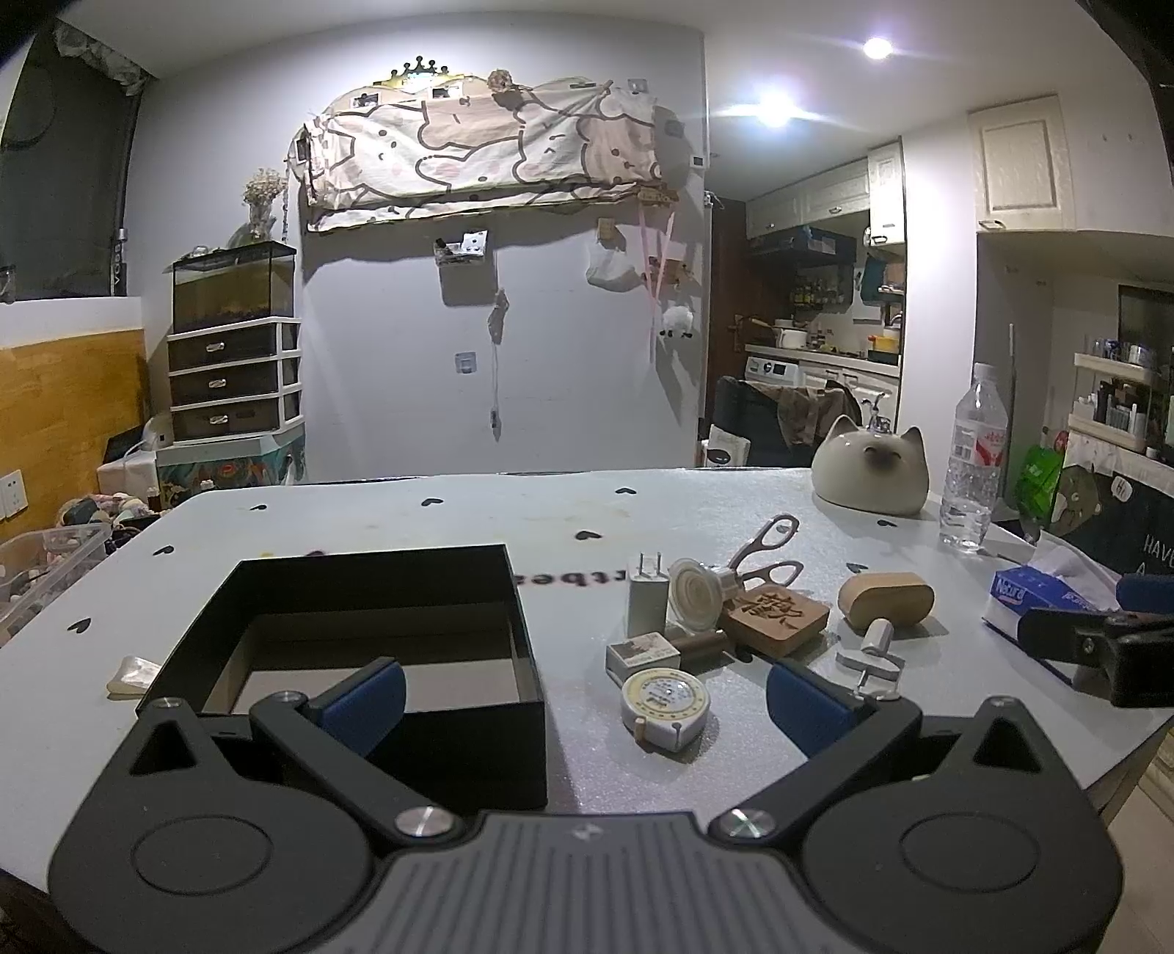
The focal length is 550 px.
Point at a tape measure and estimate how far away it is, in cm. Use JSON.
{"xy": [666, 704], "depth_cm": 30.1}
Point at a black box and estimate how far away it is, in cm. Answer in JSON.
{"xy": [303, 621], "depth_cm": 36.1}
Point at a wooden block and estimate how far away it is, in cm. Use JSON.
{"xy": [772, 617], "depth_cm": 38.7}
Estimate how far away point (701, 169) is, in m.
1.30
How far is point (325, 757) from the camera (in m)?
0.07
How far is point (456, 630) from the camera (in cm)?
38.9
